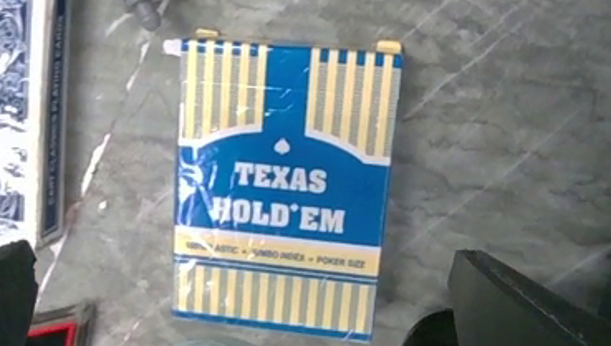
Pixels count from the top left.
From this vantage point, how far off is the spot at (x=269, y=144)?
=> ~21.5 cm.
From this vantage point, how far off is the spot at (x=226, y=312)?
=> ~23.0 cm.
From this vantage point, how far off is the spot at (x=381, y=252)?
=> ~22.1 cm.
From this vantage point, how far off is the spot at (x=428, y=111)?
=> ~23.0 cm.
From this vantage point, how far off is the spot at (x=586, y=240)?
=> ~23.6 cm.
